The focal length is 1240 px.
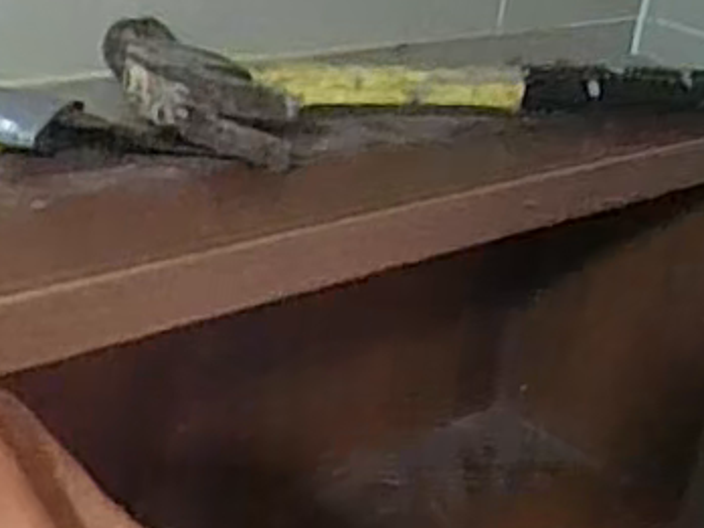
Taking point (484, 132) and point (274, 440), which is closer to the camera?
point (484, 132)

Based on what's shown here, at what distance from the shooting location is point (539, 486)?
599mm

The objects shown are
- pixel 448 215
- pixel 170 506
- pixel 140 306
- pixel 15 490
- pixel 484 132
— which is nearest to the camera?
pixel 15 490

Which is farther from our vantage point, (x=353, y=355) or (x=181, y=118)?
(x=353, y=355)

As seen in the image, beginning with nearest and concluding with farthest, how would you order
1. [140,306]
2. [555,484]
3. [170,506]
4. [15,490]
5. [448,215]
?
1. [15,490]
2. [140,306]
3. [448,215]
4. [170,506]
5. [555,484]

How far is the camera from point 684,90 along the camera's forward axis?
487 mm

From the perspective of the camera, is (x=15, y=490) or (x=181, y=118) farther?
(x=181, y=118)

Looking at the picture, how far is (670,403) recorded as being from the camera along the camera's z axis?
1.890 ft

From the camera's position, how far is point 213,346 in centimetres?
55.1

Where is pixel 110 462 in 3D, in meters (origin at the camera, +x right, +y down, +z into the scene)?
(-0.101, 0.083, 0.520)

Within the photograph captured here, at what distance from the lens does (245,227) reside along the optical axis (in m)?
0.337

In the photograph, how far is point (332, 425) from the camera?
1.874 feet

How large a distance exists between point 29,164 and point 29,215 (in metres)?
0.037

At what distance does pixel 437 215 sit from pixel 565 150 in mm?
82

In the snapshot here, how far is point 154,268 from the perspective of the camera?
31.0 centimetres

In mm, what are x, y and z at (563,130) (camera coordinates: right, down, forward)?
(78, -49, 455)

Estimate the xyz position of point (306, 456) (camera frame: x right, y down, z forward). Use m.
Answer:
(-0.021, 0.087, 0.564)

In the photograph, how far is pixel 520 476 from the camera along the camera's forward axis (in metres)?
0.601

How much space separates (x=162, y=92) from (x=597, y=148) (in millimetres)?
158

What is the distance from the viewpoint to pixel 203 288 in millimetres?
321

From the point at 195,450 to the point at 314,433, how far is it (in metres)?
0.058

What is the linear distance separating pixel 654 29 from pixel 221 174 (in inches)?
15.70

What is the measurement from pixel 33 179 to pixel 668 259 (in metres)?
0.318
